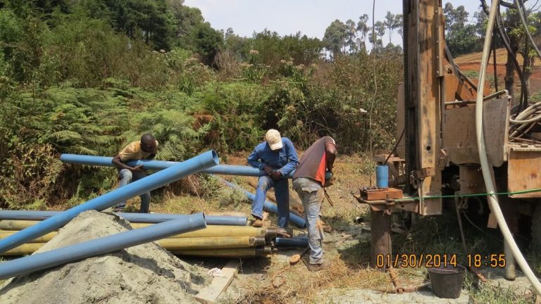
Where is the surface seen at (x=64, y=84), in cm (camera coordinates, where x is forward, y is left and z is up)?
(897, 450, 148)

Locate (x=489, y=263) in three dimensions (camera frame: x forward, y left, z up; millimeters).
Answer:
(4973, -2657, -1352)

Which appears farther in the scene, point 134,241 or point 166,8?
point 166,8

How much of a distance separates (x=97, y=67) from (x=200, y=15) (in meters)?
43.8

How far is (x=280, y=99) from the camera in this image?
1230 centimetres

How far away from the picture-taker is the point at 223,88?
37.9 ft

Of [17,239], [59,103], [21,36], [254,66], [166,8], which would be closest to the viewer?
[17,239]

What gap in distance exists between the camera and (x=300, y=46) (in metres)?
17.5

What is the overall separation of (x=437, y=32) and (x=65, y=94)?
6902 millimetres

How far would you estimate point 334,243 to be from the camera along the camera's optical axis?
612 centimetres

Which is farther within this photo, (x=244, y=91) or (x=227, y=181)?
(x=244, y=91)

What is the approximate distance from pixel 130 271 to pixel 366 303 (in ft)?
7.71

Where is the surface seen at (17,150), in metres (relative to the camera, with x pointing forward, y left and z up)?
(7.04, 4.33, 0.02)

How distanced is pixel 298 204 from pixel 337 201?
3.36ft

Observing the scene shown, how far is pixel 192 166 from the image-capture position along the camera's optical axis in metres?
3.62

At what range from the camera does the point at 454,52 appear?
3703cm

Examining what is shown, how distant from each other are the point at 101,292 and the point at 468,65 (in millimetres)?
25360

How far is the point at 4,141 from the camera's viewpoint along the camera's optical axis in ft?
22.9

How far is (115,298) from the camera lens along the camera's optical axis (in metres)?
3.41

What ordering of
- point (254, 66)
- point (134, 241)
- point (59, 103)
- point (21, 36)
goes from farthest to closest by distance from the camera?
point (254, 66) > point (21, 36) > point (59, 103) > point (134, 241)

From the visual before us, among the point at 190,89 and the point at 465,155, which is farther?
the point at 190,89

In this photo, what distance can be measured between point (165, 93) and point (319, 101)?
14.8 ft

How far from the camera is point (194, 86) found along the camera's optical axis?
491 inches
